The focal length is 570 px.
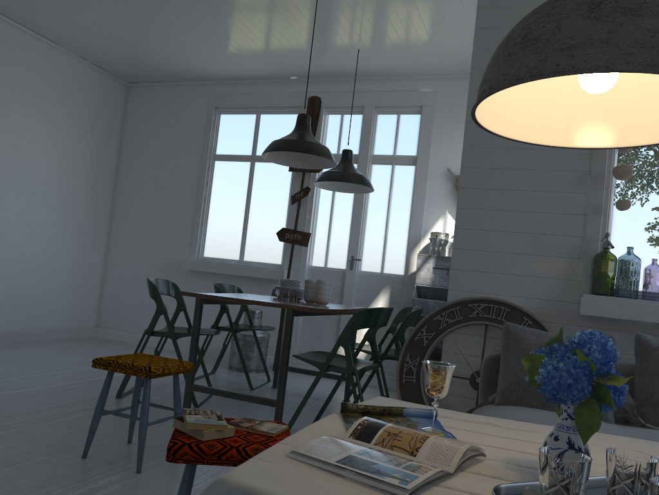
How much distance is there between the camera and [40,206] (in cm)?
706

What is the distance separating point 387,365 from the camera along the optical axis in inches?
261

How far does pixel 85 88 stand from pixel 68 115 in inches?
19.2

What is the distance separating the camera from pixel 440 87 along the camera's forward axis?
21.9ft

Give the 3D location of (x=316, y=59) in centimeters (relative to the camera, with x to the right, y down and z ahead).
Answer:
(-15, -217, 666)

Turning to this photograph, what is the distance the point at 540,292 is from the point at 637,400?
96cm

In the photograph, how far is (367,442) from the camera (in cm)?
140

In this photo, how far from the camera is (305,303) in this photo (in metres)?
4.82

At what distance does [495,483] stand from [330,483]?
1.27ft

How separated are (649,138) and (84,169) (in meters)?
7.42

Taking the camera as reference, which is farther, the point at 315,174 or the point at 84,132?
the point at 84,132

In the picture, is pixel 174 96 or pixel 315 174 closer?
pixel 315 174

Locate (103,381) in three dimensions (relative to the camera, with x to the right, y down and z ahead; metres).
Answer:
(-2.05, 1.22, 5.16)

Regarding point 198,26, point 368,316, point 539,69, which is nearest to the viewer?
point 539,69

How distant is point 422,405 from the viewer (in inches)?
80.0

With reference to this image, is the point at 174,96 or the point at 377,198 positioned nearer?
the point at 377,198

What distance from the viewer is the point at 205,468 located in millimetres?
3194

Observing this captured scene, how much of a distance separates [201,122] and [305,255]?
2421mm

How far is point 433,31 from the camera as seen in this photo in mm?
5625

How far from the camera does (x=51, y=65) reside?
707 cm

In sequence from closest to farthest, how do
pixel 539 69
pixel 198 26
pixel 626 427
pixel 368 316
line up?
pixel 539 69, pixel 626 427, pixel 368 316, pixel 198 26

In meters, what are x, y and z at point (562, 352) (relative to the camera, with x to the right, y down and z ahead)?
(0.52, 0.24, 1.28)

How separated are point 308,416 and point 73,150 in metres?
4.98
